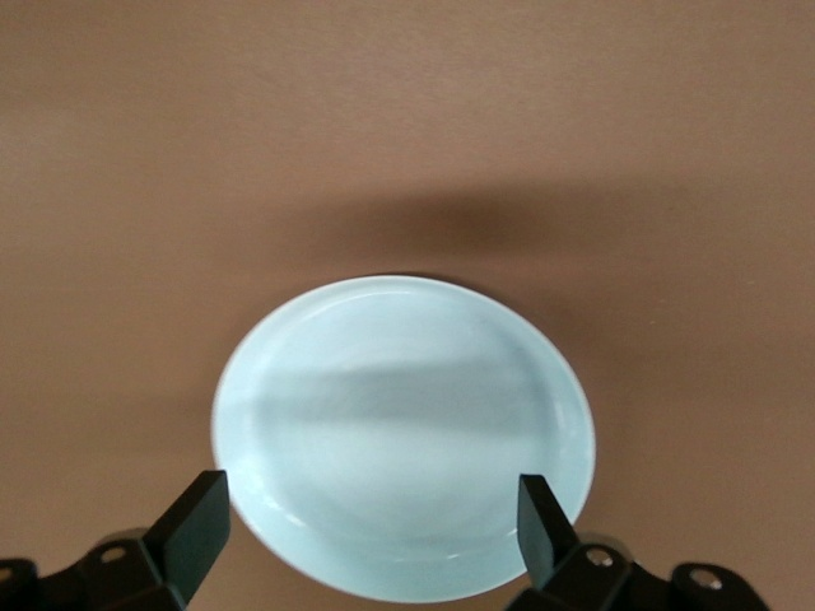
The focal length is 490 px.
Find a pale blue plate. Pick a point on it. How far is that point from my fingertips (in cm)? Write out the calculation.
Where the fingertips would meet: pixel (378, 486), depth ≈ 16.4 cm
Pale blue plate: pixel (386, 406), depth ≈ 24.9 cm
Forward = object depth − fingertip depth = 24.9 − 16.4 = 8.5 cm
Right of the fingertips ≈ -0.1 cm
Down from the fingertips ≈ -1.0 cm
Straight-line distance = √(forward² + right² + down²) = √(8.5² + (-0.1)² + (-1.0)²) = 8.6 cm
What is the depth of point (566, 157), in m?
0.21
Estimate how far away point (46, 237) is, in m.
0.24
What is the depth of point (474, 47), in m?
0.20
